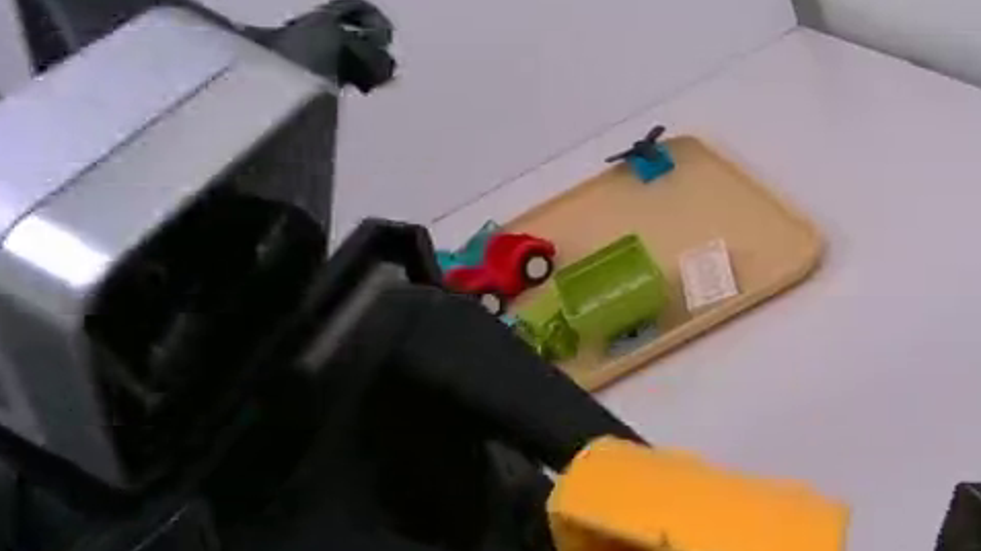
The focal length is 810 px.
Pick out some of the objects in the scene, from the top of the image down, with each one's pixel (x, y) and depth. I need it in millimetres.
blue toy propeller: [646, 157]; 690 mm
wooden tray: [772, 243]; 535 mm

